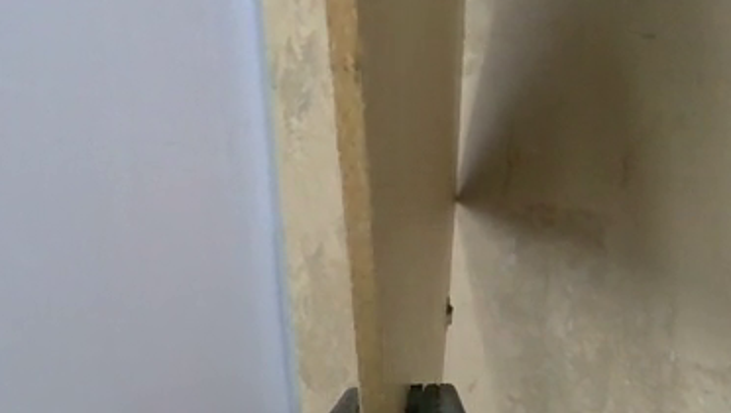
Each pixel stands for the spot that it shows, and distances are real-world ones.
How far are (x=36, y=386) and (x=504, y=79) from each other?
1.196 feet

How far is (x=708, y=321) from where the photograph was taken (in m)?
0.408

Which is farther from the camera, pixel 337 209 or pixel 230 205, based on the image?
pixel 230 205

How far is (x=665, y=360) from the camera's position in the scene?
16.78 inches

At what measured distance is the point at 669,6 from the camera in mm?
420

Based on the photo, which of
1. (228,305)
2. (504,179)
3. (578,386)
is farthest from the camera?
(228,305)

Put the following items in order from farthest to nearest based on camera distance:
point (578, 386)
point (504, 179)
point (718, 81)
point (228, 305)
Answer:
point (228, 305), point (504, 179), point (578, 386), point (718, 81)

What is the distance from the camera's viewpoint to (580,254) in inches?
18.29

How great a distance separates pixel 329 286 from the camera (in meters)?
0.635

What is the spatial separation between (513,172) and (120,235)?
29.3 centimetres

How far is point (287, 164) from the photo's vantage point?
66.4cm

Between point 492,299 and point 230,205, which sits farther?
point 230,205

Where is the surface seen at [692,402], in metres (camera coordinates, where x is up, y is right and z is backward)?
(-0.101, 0.169, -0.415)

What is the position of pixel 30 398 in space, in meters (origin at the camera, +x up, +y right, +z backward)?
(-0.127, -0.219, -0.571)

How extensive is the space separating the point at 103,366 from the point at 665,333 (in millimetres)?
387

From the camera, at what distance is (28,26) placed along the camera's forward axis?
1.943 feet

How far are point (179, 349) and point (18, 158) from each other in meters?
0.176

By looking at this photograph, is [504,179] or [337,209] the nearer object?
[504,179]

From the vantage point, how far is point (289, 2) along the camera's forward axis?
2.142ft

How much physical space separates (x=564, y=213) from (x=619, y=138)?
54 mm

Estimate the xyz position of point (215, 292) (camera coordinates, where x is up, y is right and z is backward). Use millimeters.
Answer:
(-67, -115, -667)

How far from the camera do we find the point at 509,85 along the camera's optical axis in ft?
1.633

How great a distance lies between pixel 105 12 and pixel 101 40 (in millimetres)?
20
